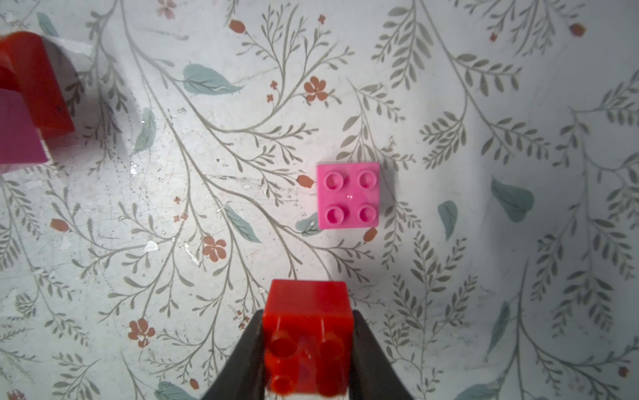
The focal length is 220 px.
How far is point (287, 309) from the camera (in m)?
0.081
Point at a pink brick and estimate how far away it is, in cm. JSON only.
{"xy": [347, 182], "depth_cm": 11.4}
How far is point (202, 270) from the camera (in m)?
0.142
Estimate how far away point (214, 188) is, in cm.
13.3
